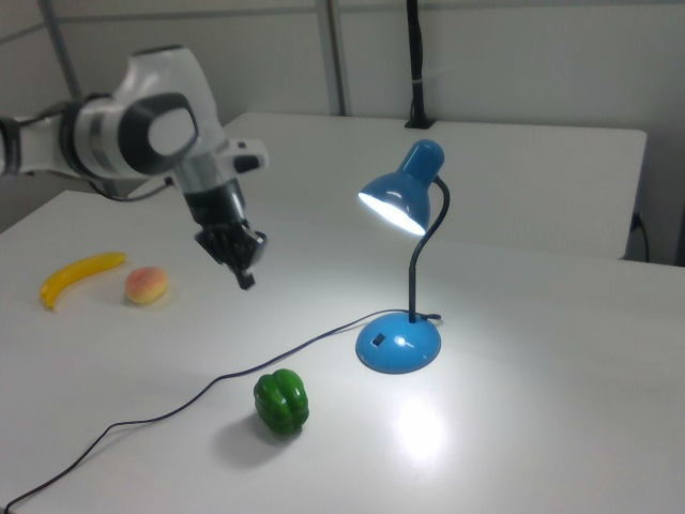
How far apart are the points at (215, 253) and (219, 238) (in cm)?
3.7
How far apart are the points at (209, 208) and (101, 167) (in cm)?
15.5
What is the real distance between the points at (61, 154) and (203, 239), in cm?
24.3
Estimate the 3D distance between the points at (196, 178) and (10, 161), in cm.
21.4
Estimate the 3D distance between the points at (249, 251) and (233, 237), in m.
0.030
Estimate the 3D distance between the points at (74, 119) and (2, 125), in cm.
7.8
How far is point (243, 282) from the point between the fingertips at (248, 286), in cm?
2.1
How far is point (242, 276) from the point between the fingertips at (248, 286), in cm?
2.8
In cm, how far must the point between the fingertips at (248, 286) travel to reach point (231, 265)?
4.8
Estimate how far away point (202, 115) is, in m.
0.800
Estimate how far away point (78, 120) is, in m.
0.740
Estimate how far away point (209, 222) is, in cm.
86.8
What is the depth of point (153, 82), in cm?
74.4
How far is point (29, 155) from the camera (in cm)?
72.4
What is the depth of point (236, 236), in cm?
89.2
